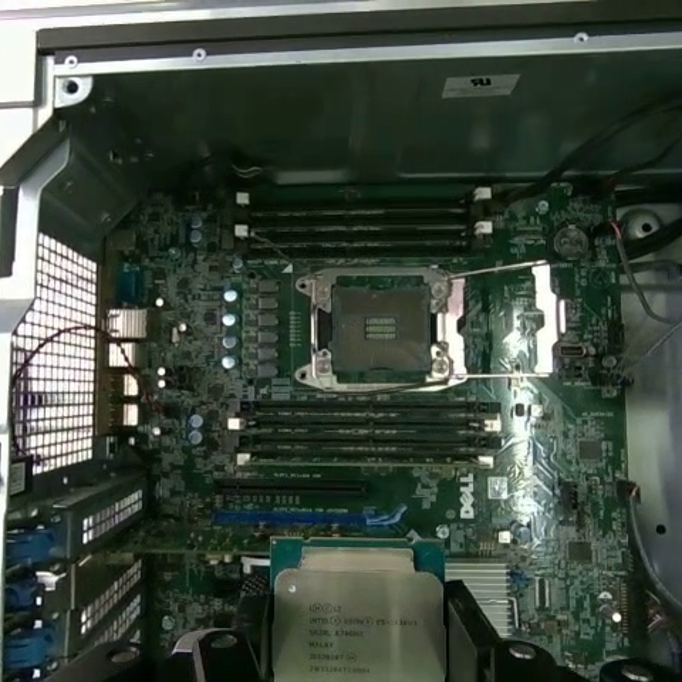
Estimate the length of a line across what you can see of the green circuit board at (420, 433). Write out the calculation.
Real span ≈ 28.6 cm
Endpoints: (144, 441), (624, 428)
Span in the image = √((624 - 144)² + (441 - 428)²) = 480 px
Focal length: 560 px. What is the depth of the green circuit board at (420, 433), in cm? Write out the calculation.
Distance = focal length × real span / span in the image = 560 × 28.6 / 480 = 33.4 cm
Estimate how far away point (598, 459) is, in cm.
32.4
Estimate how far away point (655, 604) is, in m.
0.313
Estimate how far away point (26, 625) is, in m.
0.229
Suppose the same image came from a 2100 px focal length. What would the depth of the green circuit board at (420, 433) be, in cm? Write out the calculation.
Distance = focal length × real span / span in the image = 2100 × 28.6 / 480 = 125.1 cm
